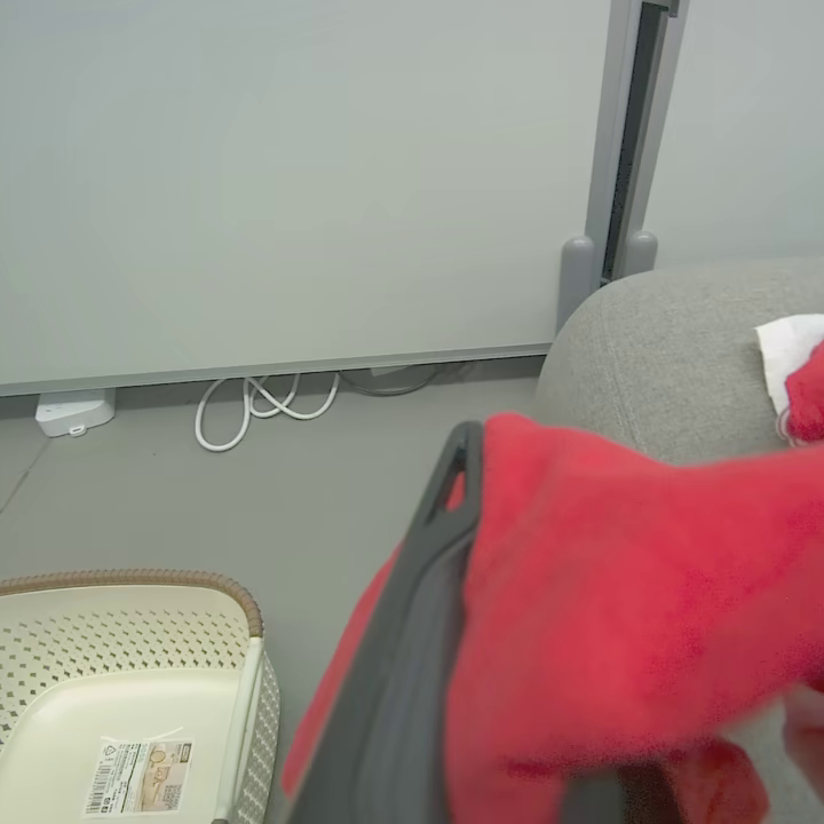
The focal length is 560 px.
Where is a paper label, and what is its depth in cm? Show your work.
Location: (141, 774)
Edges: (92, 780), (187, 776)
Size in the image = sqrt((187 - 92)**2 + (780 - 776)**2) = 95 px
True size ~ 8.4 cm
Distance = focal length * true size / size in the image = 560 * 8.4 / 95 = 49.5 cm
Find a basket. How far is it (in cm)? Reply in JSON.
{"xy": [85, 699], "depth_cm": 51.2}
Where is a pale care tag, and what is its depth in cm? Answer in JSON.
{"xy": [792, 335], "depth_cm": 30.5}
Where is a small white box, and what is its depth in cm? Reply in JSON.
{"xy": [69, 410], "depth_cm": 77.2}
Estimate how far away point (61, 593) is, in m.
0.449
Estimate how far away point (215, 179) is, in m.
0.586
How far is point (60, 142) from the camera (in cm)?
54.3
